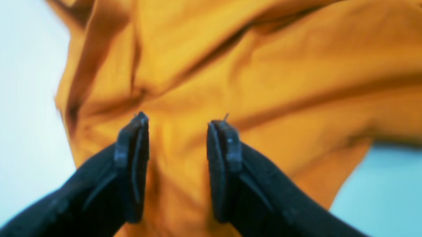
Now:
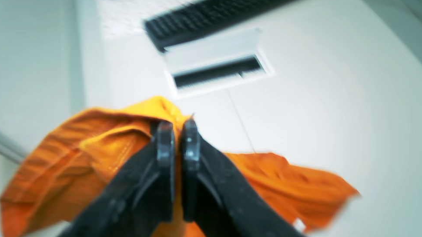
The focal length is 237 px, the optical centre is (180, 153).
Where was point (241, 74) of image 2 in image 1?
out of view
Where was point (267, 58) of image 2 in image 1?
out of view
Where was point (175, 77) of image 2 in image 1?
out of view
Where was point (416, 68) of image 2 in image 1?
out of view
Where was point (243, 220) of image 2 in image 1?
on the gripper
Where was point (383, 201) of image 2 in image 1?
out of view
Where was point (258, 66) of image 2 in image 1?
out of view
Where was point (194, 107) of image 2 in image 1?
out of view
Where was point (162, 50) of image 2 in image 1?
out of view
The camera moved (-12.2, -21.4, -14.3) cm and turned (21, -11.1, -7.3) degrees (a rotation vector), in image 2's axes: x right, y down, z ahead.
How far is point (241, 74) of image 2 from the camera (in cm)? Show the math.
Same point in image 1: out of view, so can't triangulate
Depth by eye ≈ 53.7 cm
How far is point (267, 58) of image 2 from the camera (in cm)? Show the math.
Same point in image 1: out of view, so can't triangulate
Depth by eye ≈ 55.0 cm
